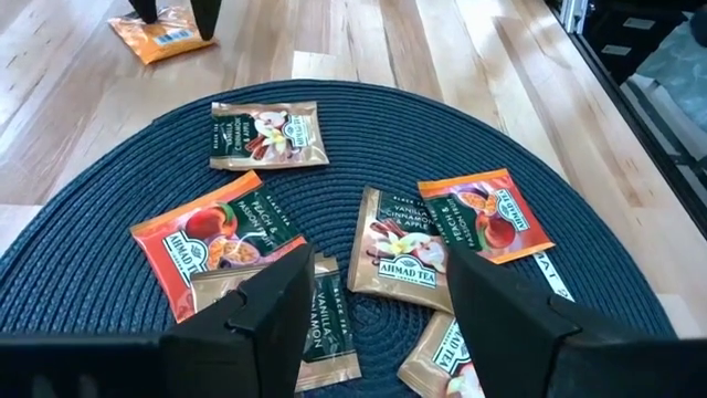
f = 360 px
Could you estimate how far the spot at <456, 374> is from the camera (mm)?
The depth is 179 mm.
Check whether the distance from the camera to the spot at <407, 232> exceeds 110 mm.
Yep
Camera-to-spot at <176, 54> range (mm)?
Maybe 291 mm.
